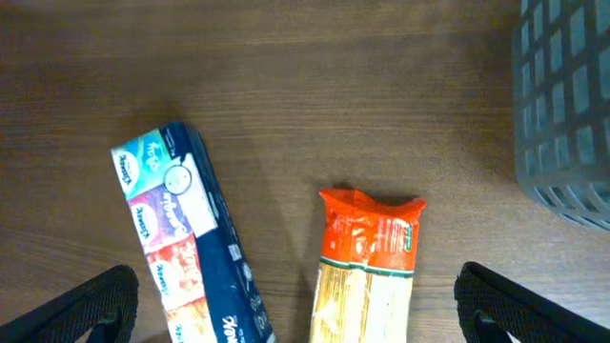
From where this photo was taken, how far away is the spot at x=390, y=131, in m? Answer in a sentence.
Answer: The z-distance from the camera to the spot at x=390, y=131 is 0.312 m.
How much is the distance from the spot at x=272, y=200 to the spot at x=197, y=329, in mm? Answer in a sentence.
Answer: The vector from the spot at x=272, y=200 to the spot at x=197, y=329 has a length of 133 mm.
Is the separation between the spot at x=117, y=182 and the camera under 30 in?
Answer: yes
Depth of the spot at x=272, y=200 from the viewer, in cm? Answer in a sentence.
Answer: The spot at x=272, y=200 lies at roughly 32.2 cm from the camera.
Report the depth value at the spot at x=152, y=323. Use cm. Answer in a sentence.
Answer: The distance from the camera to the spot at x=152, y=323 is 32.3 cm.
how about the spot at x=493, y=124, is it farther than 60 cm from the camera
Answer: no
